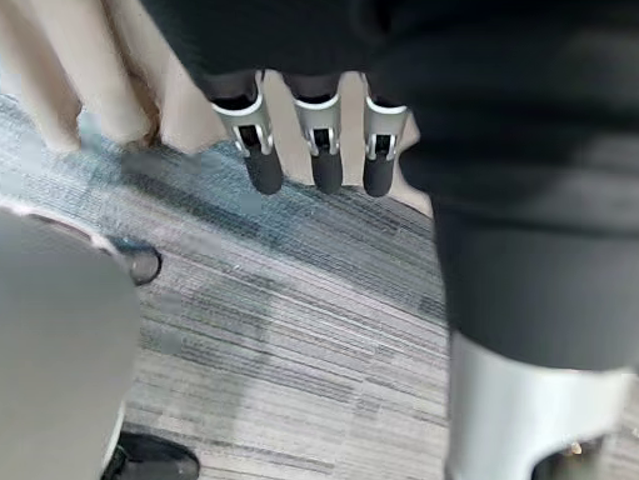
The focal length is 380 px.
Which is more close to camera, the spot at pixel (139, 413) or the spot at pixel (463, 465)?
the spot at pixel (463, 465)
How far off is the spot at pixel (169, 385) from whoever took this picture? [cm] Roughly is fine. Spell it out.
fifty-two centimetres
Of the spot at pixel (199, 71) and the spot at pixel (353, 311), which is a longer way from the camera?
the spot at pixel (353, 311)
